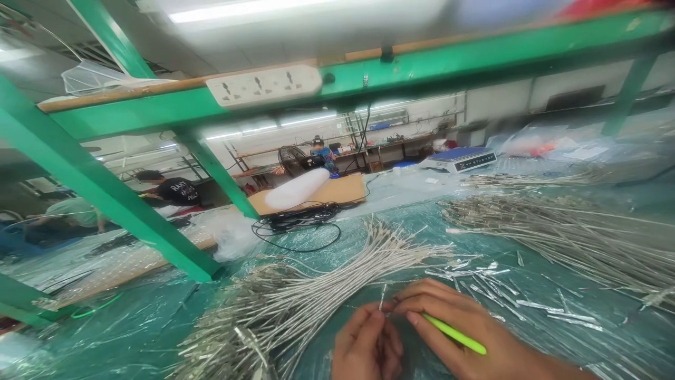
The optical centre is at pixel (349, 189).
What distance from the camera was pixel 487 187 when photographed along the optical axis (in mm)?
649

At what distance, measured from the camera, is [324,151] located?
2.521 m

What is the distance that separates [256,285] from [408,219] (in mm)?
472

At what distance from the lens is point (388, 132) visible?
3361 millimetres

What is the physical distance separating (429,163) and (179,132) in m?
1.167

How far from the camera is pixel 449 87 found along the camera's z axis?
706 millimetres

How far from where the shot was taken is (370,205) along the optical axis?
2.290 feet

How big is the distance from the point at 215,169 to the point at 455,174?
3.512ft

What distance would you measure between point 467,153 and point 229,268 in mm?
1251

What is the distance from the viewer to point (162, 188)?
8.535ft

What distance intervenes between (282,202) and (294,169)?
2.045 feet

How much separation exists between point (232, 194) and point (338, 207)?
43.9cm

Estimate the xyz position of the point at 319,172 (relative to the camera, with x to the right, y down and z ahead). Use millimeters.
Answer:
(-197, -148, 1076)

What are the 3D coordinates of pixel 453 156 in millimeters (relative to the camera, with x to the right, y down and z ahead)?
(571, -241, 902)

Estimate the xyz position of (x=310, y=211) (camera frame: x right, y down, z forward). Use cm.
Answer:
(-17.3, 12.5, 72.2)

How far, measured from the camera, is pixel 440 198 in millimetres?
651

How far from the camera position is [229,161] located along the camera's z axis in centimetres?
329.8

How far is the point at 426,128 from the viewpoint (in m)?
3.455
